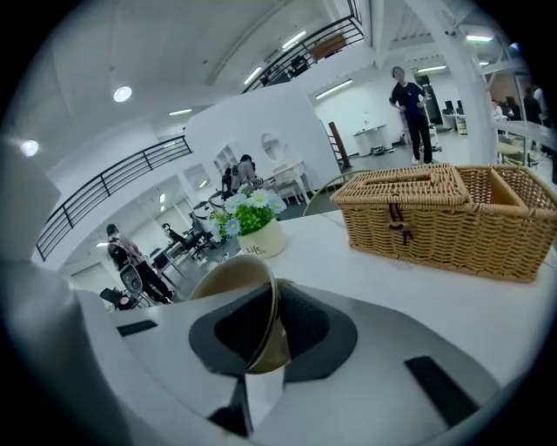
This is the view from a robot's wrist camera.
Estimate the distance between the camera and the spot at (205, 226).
331 cm.

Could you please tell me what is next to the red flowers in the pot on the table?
The potted flowers are actually pale blue and white rather than red, and a wicker basket is to their right.

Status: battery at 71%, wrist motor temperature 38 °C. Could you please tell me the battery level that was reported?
71%

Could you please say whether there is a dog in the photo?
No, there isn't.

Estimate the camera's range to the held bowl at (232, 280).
14 cm.

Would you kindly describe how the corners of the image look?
Dark, from fisheye vignetting

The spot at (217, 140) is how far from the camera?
289 cm.

